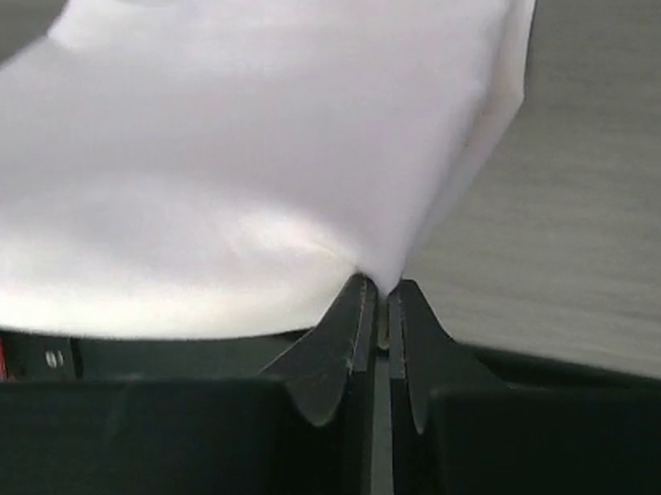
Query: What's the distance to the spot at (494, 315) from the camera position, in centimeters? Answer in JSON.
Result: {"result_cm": 32.1}
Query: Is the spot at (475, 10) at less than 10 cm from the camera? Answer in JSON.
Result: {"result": false}
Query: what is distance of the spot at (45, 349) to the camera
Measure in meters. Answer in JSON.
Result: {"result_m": 0.465}
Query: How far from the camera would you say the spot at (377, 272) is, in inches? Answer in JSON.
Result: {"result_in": 5.4}
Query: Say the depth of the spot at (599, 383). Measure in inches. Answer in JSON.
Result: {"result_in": 12.2}
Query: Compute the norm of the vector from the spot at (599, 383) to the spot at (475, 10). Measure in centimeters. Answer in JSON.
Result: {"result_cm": 19.3}
